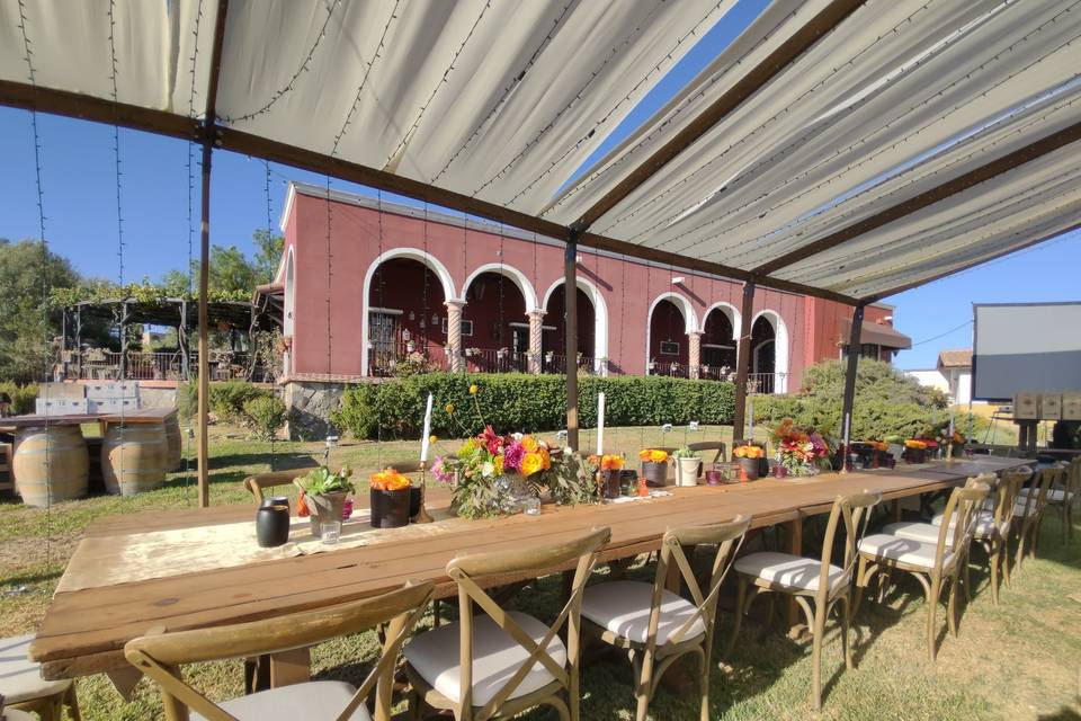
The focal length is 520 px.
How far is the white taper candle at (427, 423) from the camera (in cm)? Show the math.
Edges: (431, 392), (422, 462)
True size ≈ 28.5 cm
Size in the image = √((431 − 422)² + (462 − 392)²) = 71 px
Distance from the camera = focal length × true size ÷ size in the image = 520 × 28.5 ÷ 71 = 208.7 cm
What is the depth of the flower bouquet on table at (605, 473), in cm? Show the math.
Edges: (605, 454), (605, 499)
True size ≈ 21.9 cm
Size in the image = 499 − 454 = 45 px
Distance from the camera = focal length × true size ÷ size in the image = 520 × 21.9 ÷ 45 = 253.1 cm
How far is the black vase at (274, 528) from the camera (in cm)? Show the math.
Edges: (272, 503), (272, 548)
True size ≈ 14.2 cm
Size in the image = 548 − 503 = 45 px
Distance from the camera = focal length × true size ÷ size in the image = 520 × 14.2 ÷ 45 = 164.1 cm
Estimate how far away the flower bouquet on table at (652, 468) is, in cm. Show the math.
Edges: (653, 448), (653, 488)
True size ≈ 22.0 cm
Size in the image = 488 − 448 = 40 px
Distance from the camera = focal length × true size ÷ size in the image = 520 × 22.0 ÷ 40 = 286.0 cm
